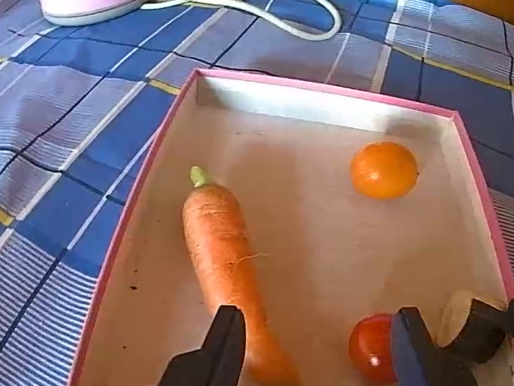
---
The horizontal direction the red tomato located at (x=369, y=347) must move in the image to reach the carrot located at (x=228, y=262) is left.
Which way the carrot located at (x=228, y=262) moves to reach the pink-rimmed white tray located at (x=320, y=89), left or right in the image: right.
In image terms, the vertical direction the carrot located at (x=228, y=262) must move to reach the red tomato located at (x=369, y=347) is down.
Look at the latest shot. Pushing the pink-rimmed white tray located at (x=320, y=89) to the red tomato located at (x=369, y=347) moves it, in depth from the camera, closer
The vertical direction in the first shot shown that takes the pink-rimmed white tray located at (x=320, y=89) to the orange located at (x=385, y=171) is down.
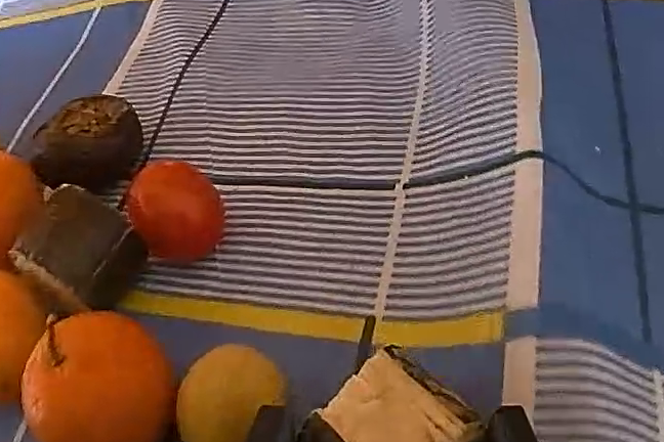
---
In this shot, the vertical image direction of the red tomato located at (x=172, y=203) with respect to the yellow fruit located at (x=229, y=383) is up.
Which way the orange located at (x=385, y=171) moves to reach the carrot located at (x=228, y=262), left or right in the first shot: left.
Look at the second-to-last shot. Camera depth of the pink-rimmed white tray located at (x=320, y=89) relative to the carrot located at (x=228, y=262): farther.
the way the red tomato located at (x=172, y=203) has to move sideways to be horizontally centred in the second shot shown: right.
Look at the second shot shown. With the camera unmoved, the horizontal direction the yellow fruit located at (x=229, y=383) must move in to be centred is right.
